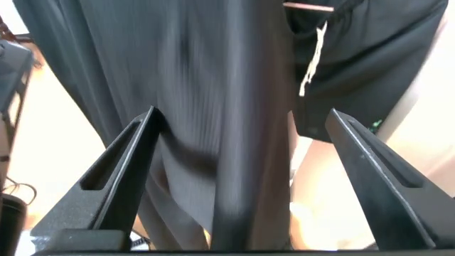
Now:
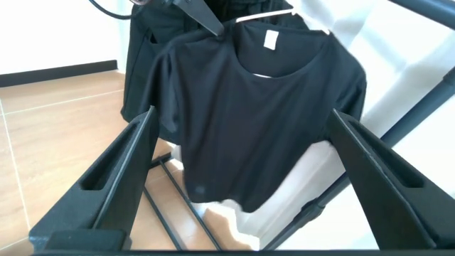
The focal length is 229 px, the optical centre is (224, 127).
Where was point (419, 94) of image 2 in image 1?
out of view
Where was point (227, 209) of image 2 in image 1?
[302, 209]
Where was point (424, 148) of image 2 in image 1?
out of view
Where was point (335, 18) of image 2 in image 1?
out of view
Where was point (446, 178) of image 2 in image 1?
out of view
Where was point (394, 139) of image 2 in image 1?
out of view
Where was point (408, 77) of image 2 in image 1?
out of view
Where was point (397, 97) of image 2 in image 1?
out of view
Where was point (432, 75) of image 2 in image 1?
out of view
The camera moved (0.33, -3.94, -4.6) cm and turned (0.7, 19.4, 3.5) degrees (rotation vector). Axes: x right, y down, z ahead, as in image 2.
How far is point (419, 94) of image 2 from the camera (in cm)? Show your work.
In image 1: out of view, so can't triangulate
Depth by eye ≈ 45.2 cm
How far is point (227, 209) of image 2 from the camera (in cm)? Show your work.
In image 1: (302, 209)
Lens distortion: small
Corrected for the turn = (302, 209) rotated by (-0.7, -19.4, -3.5) degrees = (226, 205)
Parallax in y = 205 − 209 = -4 px, too small to triangulate
Depth by eye ≈ 130.2 cm
